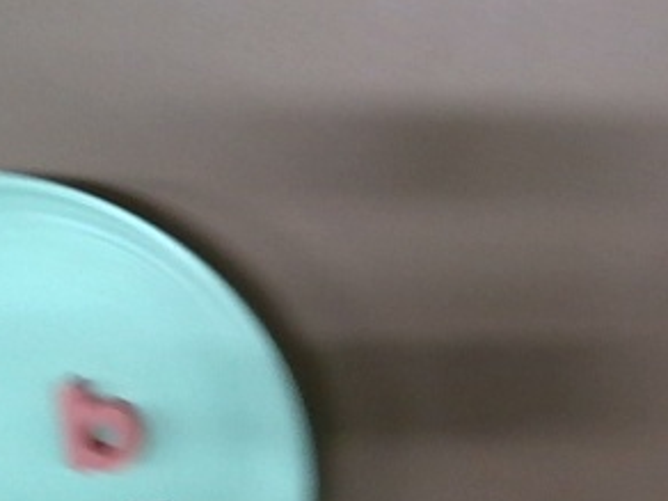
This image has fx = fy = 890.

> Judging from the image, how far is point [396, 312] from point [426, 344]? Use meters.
about 0.015 m
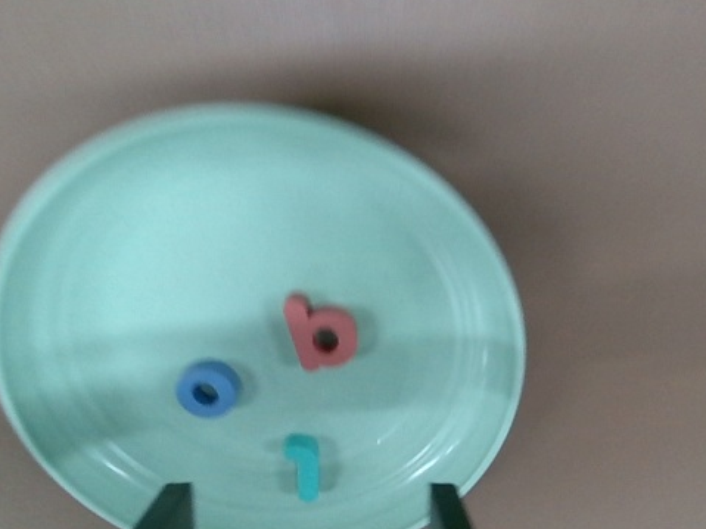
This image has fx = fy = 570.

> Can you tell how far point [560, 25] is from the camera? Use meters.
about 0.191 m
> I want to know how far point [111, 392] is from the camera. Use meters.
about 0.230 m
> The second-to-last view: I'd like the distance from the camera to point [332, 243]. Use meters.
about 0.302 m
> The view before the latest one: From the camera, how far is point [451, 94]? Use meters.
about 0.283 m
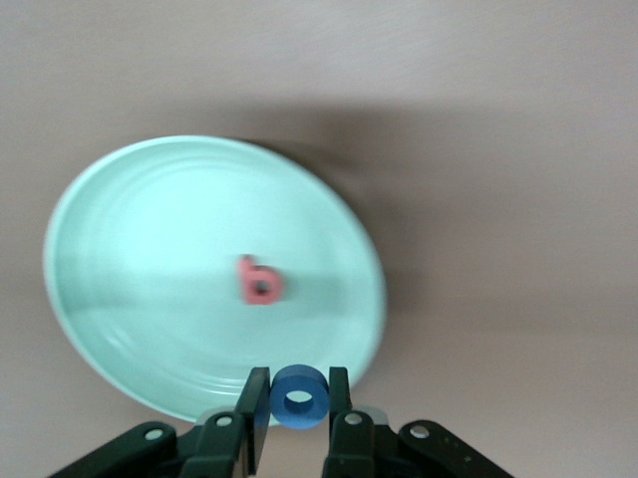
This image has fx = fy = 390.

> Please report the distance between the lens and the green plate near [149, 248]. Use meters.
about 0.235 m
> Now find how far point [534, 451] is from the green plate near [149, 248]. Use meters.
about 0.317 m
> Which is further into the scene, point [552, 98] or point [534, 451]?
point [534, 451]
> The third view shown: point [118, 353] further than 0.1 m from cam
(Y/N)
Y
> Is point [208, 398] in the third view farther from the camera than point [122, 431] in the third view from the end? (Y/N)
N
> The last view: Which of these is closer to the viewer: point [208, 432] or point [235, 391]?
point [208, 432]
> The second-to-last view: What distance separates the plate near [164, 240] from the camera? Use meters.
about 0.208 m
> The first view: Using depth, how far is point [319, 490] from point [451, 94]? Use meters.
about 0.147 m
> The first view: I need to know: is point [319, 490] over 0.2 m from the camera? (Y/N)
Y
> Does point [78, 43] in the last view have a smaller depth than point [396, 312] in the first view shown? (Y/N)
Y
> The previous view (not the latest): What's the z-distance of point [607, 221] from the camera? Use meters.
about 0.216 m
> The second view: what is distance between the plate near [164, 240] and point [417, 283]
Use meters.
about 0.095 m
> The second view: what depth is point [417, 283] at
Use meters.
about 0.214 m
